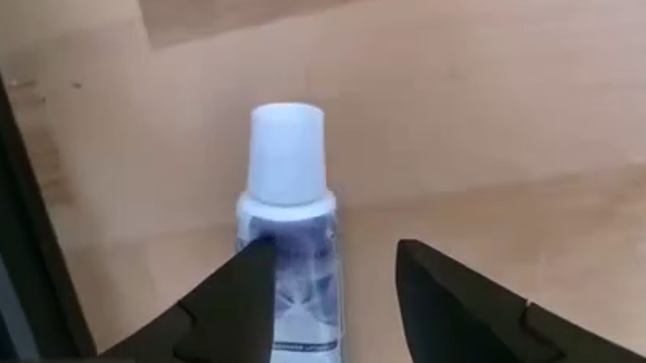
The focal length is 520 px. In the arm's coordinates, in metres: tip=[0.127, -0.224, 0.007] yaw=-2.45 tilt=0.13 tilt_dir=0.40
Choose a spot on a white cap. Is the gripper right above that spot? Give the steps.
White cap: pixel (285, 142)
Where the gripper would land: (342, 241)
Error right in the image: about -0.014 m
Error up in the image: about 0.023 m
Image right, in the arm's axes = (cos(yaw), sin(yaw)) = (cos(-2.45), sin(-2.45)) = (-0.770, -0.638)
Image up, in the arm's axes = (-sin(yaw), cos(yaw)) = (0.638, -0.770)
Move = error right * image right + error up * image up = -0.014 * (-0.770, -0.638) + 0.023 * (0.638, -0.770) = (0.025, -0.009) m
New position = tip + move = (0.127, -0.224) + (0.025, -0.009) = (0.152, -0.233) m
Length of the move = sqrt(0.025^2 + (-0.009)^2) = 0.027 m
Lined up (within 0.02 m)? 0.027 >= 0.02, so no
